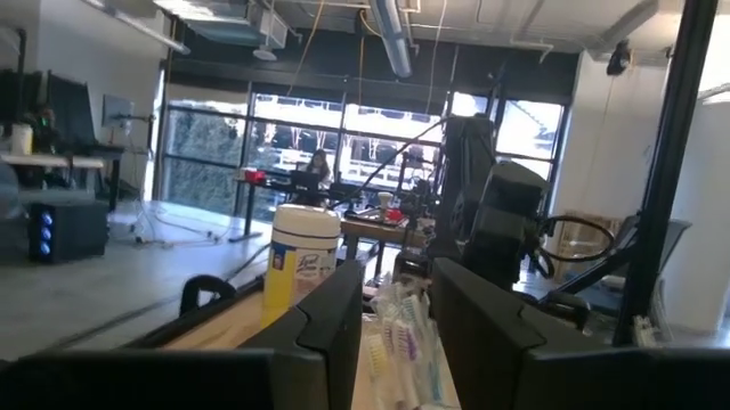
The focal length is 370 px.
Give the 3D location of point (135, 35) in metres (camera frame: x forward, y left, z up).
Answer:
(4.657, 2.955, 2.203)

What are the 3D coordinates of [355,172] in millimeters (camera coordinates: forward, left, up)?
(4758, 153, 463)

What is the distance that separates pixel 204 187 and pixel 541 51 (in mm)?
4670

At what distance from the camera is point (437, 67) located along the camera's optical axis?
4618 millimetres

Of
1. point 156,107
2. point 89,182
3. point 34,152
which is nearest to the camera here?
point 34,152

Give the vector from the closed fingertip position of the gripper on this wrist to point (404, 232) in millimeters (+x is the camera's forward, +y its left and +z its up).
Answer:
(1885, -189, -112)

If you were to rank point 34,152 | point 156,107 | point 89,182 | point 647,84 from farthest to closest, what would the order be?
point 156,107
point 647,84
point 89,182
point 34,152

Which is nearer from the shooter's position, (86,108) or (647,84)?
(86,108)

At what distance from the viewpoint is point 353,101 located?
4.766 meters

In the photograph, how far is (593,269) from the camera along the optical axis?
674 mm

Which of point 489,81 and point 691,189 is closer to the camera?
point 691,189

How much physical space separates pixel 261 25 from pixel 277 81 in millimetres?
713

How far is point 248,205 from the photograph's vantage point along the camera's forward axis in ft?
15.723

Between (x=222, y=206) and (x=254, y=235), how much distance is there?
26.61 inches

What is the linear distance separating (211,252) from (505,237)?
13.021 feet

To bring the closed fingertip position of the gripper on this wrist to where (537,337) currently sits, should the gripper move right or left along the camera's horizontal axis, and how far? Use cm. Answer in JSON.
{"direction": "right", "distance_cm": 1.8}

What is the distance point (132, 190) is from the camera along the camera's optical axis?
4.487 meters

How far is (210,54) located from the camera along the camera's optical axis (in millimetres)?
5073

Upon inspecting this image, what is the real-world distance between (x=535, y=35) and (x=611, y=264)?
447.2cm

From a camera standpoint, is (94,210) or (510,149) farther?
(510,149)

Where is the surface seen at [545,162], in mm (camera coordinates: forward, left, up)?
(4527, -2196, 570)

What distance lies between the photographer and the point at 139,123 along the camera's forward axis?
162.87 inches

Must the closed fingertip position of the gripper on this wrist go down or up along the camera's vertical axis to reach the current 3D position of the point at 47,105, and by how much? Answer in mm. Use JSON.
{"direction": "up", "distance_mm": 929}

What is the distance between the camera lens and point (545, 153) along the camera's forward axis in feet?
14.873

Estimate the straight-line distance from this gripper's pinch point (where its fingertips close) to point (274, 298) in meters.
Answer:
0.495

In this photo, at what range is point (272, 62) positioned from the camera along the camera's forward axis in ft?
16.214

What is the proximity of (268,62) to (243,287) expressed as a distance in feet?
15.856
